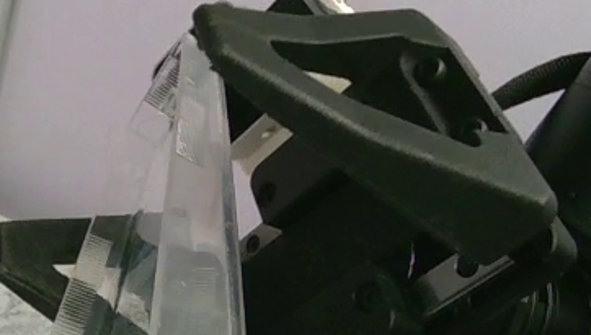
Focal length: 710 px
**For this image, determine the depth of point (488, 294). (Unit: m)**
0.179 m

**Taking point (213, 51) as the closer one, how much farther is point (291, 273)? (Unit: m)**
0.067 m

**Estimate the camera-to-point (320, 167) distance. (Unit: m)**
0.188 m

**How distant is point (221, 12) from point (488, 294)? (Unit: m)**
0.097 m

